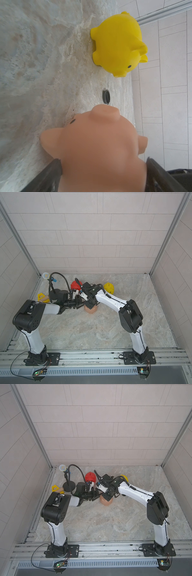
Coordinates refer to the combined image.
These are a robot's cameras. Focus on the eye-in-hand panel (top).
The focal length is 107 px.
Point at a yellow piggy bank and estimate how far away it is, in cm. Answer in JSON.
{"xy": [118, 43], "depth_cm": 20.7}
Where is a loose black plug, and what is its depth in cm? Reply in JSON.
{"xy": [106, 97], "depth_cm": 28.4}
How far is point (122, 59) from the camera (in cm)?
21.4
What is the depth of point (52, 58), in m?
0.141
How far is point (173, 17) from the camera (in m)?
0.590
